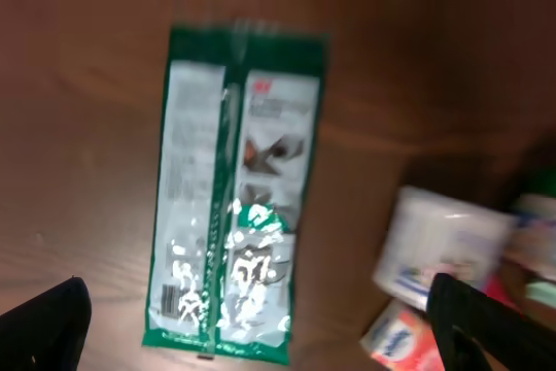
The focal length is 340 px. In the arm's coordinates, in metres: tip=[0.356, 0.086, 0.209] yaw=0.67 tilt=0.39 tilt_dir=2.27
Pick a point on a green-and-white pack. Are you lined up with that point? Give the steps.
Green-and-white pack: at (555, 206)
Spot straight below the gripper: (256, 217)
Offset right in the picture ≈ 0.228 m
Offset up in the picture ≈ 0.014 m
Picture right, in the arm's axes = (cos(yaw), sin(yaw)) = (cos(0.67), sin(0.67)) = (0.784, 0.621)
Picture up, in the arm's axes = (-sin(yaw), cos(yaw)) = (-0.621, 0.784)
Move = offset right * picture right + offset up * picture up = 0.228 * (0.784, 0.621) + 0.014 * (-0.621, 0.784) = (0.170, 0.153) m
Goal = tip + move = (0.356, 0.086) + (0.170, 0.153) = (0.526, 0.239) m
Length of the move = sqrt(0.170^2 + 0.153^2) = 0.229 m
Lined up (within 0.02 m)? 0.229 >= 0.02, so no
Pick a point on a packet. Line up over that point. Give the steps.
Packet: at (231, 196)
Spot straight below the gripper: (256, 217)
Offset right in the picture ≈ -0.023 m
Offset up in the picture ≈ 0.017 m
Picture right, in the arm's axes = (cos(yaw), sin(yaw)) = (cos(0.67), sin(0.67)) = (0.784, 0.621)
Picture up, in the arm's axes = (-sin(yaw), cos(yaw)) = (-0.621, 0.784)
Move = offset right * picture right + offset up * picture up = -0.023 * (0.784, 0.621) + 0.017 * (-0.621, 0.784) = (-0.029, -0.001) m
Goal = tip + move = (0.356, 0.086) + (-0.029, -0.001) = (0.327, 0.085) m
Length of the move = sqrt((-0.029)^2 + (-0.001)^2) = 0.029 m
Lined up to begin with (within 0.02 m)? 0.029 >= 0.02, so no
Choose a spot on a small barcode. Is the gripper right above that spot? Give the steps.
Small barcode: at (171, 299)
Spot straight below the gripper: (256, 217)
Offset right in the picture ≈ -0.080 m
Offset up in the picture ≈ -0.081 m
Picture right, in the arm's axes = (cos(yaw), sin(yaw)) = (cos(0.67), sin(0.67)) = (0.784, 0.621)
Picture up, in the arm's axes = (-sin(yaw), cos(yaw)) = (-0.621, 0.784)
Move = offset right * picture right + offset up * picture up = -0.080 * (0.784, 0.621) + (-0.081) * (-0.621, 0.784) = (-0.012, -0.113) m
Goal = tip + move = (0.356, 0.086) + (-0.012, -0.113) = (0.344, -0.027) m
Length of the move = sqrt((-0.012)^2 + (-0.113)^2) = 0.114 m
Lined up (within 0.02 m)? 0.114 >= 0.02, so no
